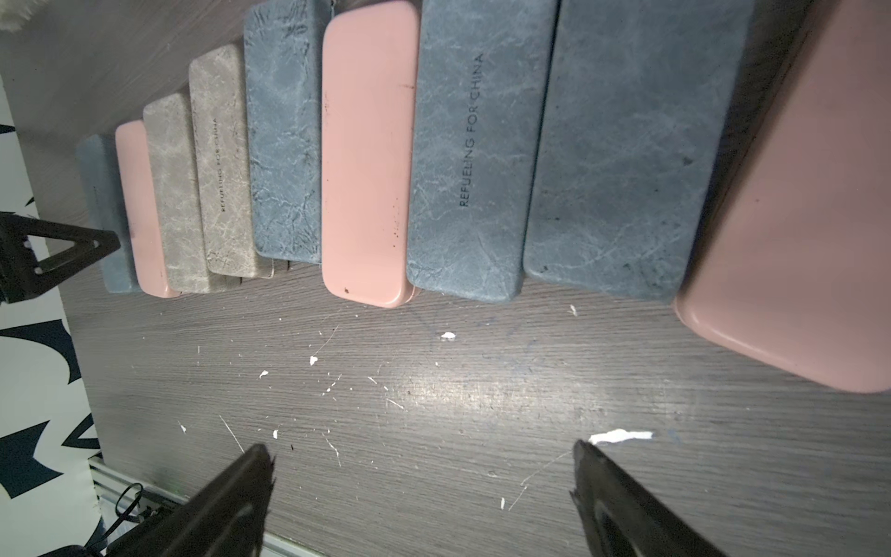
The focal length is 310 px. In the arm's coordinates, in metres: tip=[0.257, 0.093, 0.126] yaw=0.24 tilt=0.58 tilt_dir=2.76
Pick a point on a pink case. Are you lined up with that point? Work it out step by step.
Pink case: pixel (795, 231)
Going straight down, the gripper lands at: (521, 343)
Offset right in the image ≈ 0.102 m
Offset up in the image ≈ 0.064 m
Image right, in the arm's axes = (cos(yaw), sin(yaw)) = (cos(0.24), sin(0.24)) = (0.971, 0.238)
Image up, in the arm's axes = (-sin(yaw), cos(yaw)) = (-0.238, 0.971)
Move = offset right × image right + offset up × image up = 0.102 × (0.971, 0.238) + 0.064 × (-0.238, 0.971) = (0.084, 0.086) m
New position = tip + move = (0.257, 0.093) + (0.084, 0.086) = (0.341, 0.179) m
Length of the move = √(0.084² + 0.086²) = 0.120 m
Lined up (within 0.02 m)? 0.120 ≥ 0.02, so no
